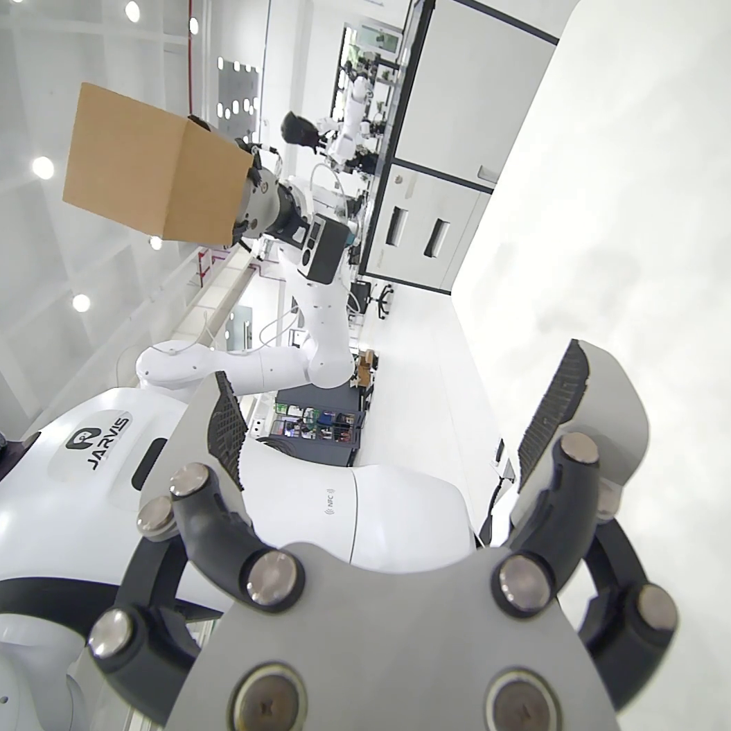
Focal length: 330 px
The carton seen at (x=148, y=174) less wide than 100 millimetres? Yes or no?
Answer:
Yes
